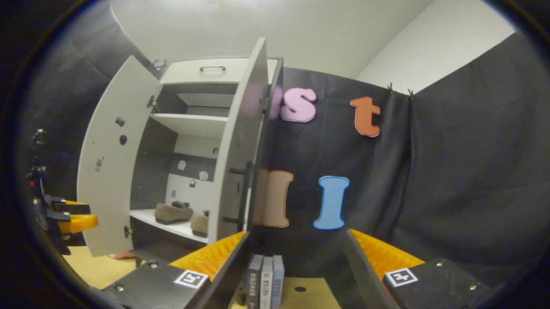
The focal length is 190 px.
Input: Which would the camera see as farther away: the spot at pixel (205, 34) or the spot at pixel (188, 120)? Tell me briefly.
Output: The spot at pixel (205, 34) sits farther back.
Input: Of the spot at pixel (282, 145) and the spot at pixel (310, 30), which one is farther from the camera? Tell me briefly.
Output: It's the spot at pixel (310, 30).
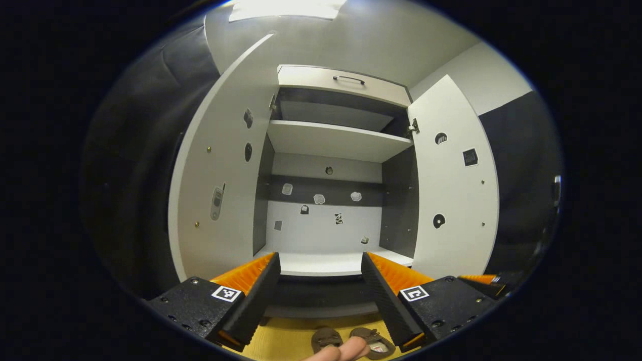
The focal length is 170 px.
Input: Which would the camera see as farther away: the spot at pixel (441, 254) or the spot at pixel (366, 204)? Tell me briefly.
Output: The spot at pixel (366, 204) sits farther back.
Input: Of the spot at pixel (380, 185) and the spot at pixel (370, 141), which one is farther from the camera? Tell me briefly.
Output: It's the spot at pixel (380, 185).
